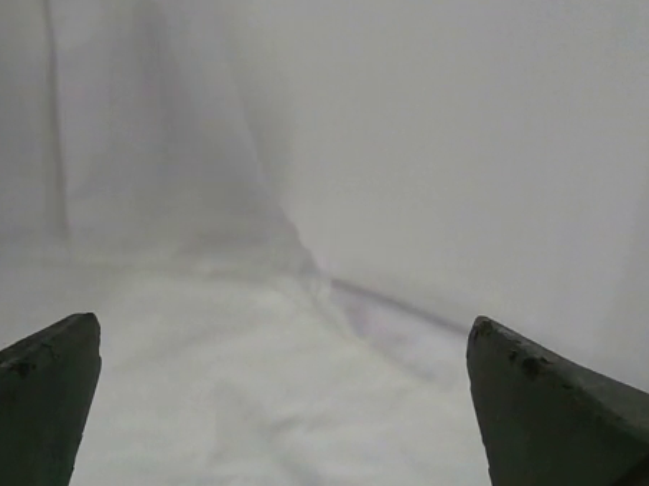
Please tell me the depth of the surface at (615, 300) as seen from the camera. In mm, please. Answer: Its depth is about 323 millimetres.
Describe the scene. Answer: Plain white, cloth-like material fills the view, with folds and a seam-like edge running toward the lower right. Two dark gripper fingers reach in from the lower left and lower right corners, with nothing held between them.
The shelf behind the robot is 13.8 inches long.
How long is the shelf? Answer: 13.8 inches
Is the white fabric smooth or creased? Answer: The white fabric has soft creases and folds in it.
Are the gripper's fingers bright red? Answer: No, the gripper's fingers are dark, close to black.
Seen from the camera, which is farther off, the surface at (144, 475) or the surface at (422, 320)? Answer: I think the surface at (422, 320).
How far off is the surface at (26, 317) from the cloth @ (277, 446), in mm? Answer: ~104 millimetres
